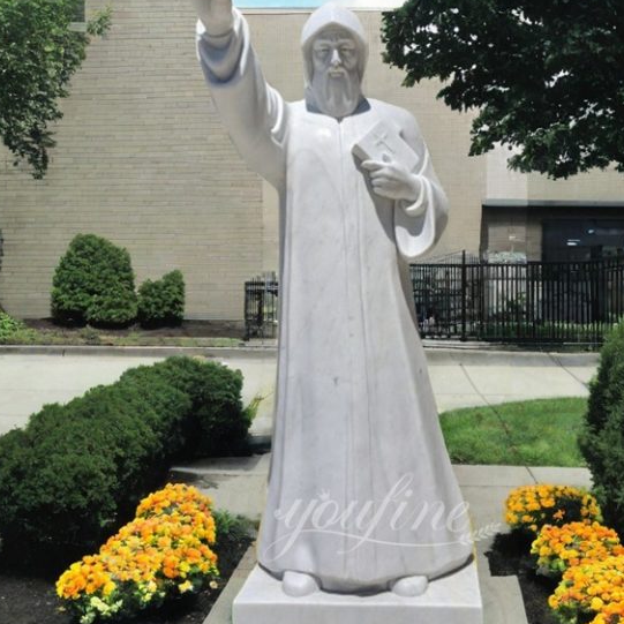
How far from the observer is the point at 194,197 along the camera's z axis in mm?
18439

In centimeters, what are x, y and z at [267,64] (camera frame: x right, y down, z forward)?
(-135, -745, 2633)

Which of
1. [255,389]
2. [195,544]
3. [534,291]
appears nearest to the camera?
[195,544]

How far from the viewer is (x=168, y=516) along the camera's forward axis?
183 inches

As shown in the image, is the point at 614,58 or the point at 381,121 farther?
the point at 614,58

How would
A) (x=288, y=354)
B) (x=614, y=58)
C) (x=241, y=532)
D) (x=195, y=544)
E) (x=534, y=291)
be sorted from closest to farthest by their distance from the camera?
(x=288, y=354) < (x=195, y=544) < (x=241, y=532) < (x=614, y=58) < (x=534, y=291)

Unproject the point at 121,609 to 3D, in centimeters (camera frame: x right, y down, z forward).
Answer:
(-82, 128, 393)

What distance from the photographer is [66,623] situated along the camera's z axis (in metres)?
4.16

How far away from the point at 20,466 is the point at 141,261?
14151mm

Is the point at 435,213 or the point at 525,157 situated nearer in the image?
the point at 435,213

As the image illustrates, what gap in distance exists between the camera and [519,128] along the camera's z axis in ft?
47.6

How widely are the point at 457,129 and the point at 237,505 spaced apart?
21.8 m

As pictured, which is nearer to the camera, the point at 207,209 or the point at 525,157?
the point at 525,157

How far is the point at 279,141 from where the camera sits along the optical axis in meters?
3.73

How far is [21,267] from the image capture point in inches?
738

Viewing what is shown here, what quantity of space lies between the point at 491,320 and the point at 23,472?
41.6 ft

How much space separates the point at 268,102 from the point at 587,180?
83.4 feet

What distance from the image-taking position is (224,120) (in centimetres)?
359

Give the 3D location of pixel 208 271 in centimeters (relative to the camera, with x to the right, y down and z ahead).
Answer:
(-217, -85, 1865)

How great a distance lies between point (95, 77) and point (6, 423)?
11210 mm

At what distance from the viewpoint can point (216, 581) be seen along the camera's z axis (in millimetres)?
4571

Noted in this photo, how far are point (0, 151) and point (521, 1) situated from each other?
1101 centimetres

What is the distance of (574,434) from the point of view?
8093 mm
